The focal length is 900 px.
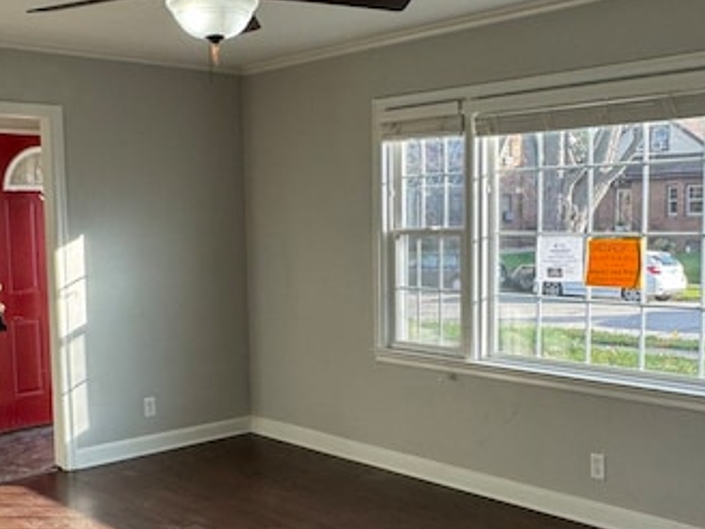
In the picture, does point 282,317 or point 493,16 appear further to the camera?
point 282,317

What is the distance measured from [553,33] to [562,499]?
2.27 metres

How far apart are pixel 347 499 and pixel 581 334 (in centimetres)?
151

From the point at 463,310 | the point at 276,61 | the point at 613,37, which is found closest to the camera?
the point at 613,37

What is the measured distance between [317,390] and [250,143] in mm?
1728

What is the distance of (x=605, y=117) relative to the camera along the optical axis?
4127mm

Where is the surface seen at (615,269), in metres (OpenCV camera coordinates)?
(1.23, 0.03, 4.19)

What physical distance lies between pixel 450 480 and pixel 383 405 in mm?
642

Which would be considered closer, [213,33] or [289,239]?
[213,33]

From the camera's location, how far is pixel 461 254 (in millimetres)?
4876

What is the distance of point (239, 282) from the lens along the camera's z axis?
20.3ft

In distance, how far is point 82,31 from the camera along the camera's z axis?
4.85 m

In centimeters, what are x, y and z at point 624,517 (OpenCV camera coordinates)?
(127, 118, 413)

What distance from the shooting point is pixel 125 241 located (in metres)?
5.60

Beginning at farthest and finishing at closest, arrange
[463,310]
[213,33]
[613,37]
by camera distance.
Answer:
[463,310] > [613,37] > [213,33]

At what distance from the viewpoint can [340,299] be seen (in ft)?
18.2

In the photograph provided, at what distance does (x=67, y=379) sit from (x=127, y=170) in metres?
1.32

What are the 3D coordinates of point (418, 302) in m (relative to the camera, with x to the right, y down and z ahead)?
(0.38, 0.22, 5.18)

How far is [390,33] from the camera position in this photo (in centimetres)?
505

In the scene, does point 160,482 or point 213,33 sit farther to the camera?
point 160,482

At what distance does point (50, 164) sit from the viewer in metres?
5.28

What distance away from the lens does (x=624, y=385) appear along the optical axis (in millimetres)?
4096

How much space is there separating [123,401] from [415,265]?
80.3 inches
